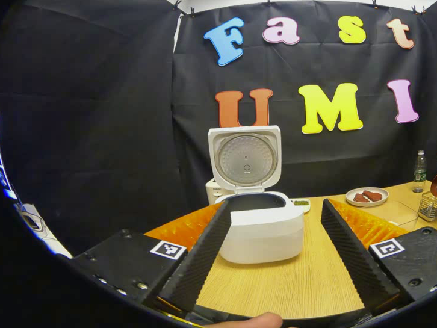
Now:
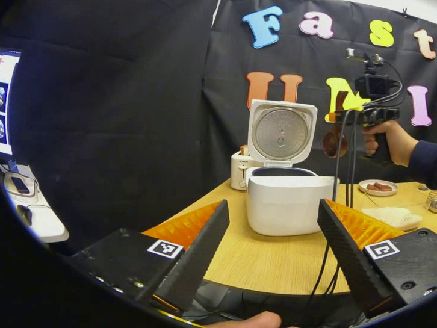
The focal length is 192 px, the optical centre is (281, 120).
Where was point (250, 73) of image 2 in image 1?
[218, 94]
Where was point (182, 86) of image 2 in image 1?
[152, 116]
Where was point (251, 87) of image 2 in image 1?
[221, 108]
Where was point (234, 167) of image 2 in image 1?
[210, 194]
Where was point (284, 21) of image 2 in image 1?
[247, 33]
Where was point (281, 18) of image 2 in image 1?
[243, 29]
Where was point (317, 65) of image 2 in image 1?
[286, 74]
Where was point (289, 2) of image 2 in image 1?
[250, 11]
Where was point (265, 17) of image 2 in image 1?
[227, 31]
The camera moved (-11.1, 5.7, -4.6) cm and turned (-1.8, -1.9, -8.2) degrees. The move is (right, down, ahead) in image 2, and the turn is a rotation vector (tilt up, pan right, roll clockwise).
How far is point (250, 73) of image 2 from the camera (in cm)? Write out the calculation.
Match in image 1: (218, 94)
Lens distortion: too large to triangulate
Depth by eye ~ 109.7 cm
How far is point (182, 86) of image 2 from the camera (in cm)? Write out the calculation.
Match in image 1: (152, 116)
Lens distortion: too large to triangulate
Depth by eye ~ 88.8 cm
